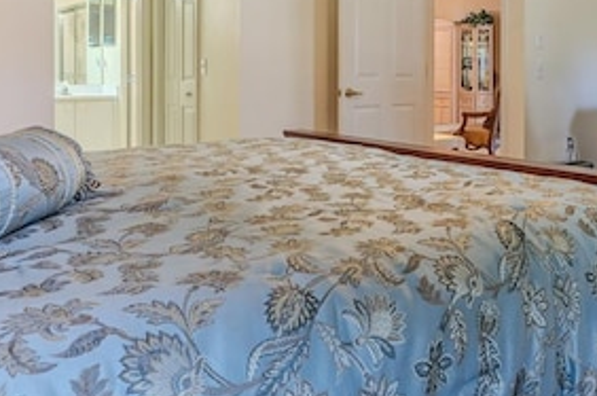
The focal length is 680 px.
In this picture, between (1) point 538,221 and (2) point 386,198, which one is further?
(2) point 386,198

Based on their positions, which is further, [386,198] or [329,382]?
[386,198]

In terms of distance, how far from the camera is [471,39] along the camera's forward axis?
8296mm

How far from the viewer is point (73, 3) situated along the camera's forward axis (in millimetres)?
7013

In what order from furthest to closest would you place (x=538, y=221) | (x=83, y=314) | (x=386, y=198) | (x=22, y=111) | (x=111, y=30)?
1. (x=111, y=30)
2. (x=22, y=111)
3. (x=386, y=198)
4. (x=538, y=221)
5. (x=83, y=314)

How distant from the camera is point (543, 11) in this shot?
4.28m

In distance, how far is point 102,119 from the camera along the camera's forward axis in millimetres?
6142

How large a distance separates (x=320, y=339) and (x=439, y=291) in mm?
226

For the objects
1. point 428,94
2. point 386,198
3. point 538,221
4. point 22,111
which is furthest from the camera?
point 428,94

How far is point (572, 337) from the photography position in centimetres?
119

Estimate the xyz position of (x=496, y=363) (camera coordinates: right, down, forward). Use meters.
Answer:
(0.32, 0.27, 1.08)

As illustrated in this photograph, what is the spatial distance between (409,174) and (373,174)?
0.10 meters

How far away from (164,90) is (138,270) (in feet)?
15.3

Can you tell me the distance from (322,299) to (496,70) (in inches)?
309

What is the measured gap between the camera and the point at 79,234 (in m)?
1.28

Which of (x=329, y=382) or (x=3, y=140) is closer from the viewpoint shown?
(x=329, y=382)

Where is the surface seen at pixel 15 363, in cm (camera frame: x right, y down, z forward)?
(-28, 17, 79)

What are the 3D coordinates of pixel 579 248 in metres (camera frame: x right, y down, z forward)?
(0.54, 0.10, 1.24)

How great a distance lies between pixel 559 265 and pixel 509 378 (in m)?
0.24

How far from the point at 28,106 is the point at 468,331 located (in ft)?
10.5

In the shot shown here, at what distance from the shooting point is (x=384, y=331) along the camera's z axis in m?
0.97

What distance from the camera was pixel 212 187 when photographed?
5.48ft

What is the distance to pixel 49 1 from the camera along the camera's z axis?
12.2 feet
